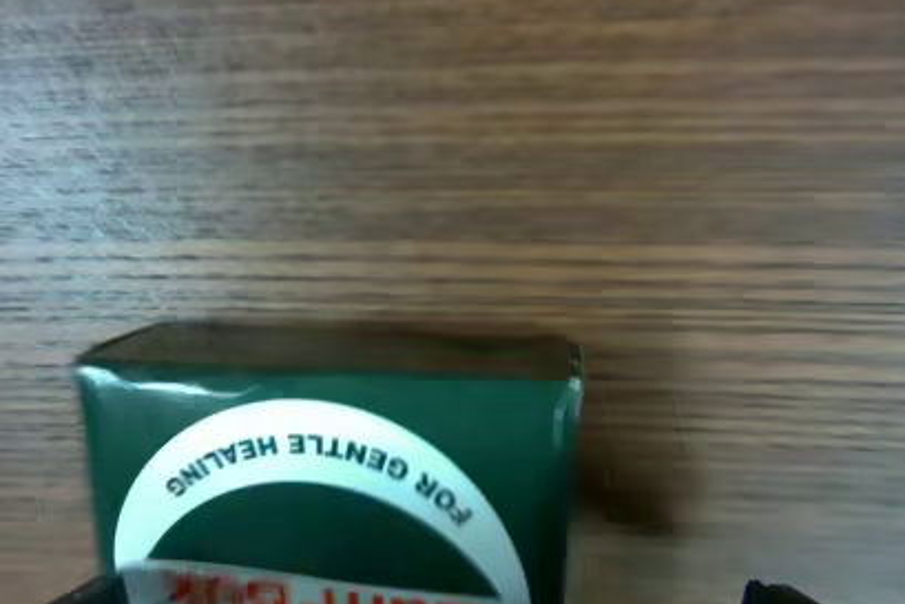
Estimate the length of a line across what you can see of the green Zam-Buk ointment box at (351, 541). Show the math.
True size ≈ 5.9 cm
Endpoints: (99, 533), (566, 548)
Apparent size = √((566 − 99)² + (548 − 533)²) = 467 px
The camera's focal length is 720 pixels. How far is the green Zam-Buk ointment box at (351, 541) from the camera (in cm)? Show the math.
Distance = focal length × true size ÷ apparent size = 720 × 5.9 ÷ 467 = 9.1 cm
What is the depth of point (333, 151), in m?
0.104
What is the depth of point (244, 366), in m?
0.088
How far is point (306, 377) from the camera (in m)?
0.085
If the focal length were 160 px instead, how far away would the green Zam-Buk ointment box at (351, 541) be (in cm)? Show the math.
Distance = focal length × true size ÷ apparent size = 160 × 5.9 ÷ 467 = 2.0 cm
